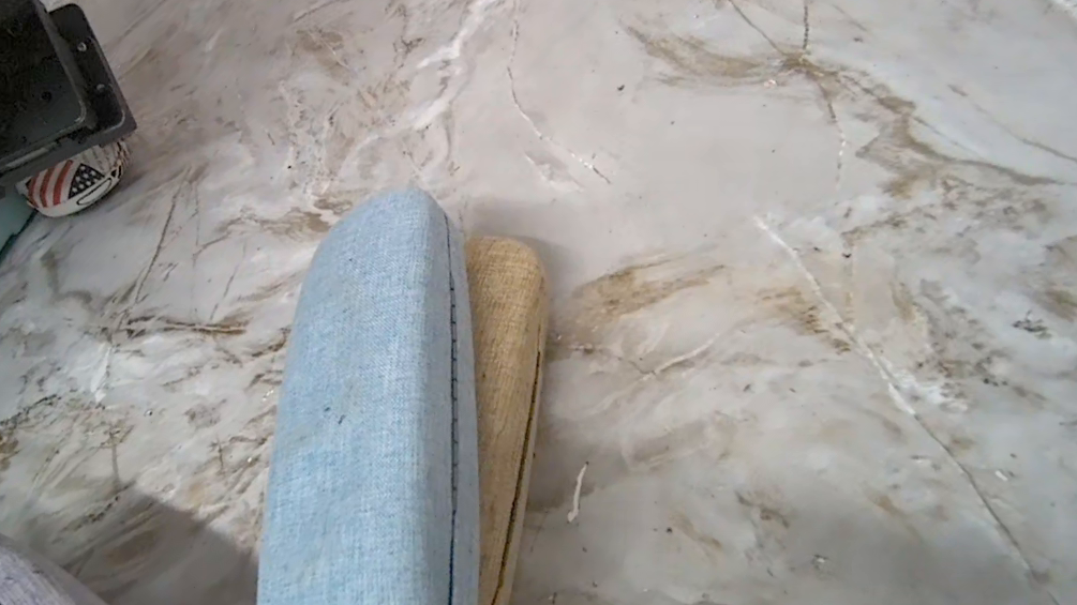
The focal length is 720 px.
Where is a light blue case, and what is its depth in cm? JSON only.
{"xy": [364, 595], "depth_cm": 17.1}
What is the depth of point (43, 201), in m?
0.414
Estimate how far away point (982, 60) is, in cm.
27.0
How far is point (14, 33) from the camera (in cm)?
32.4
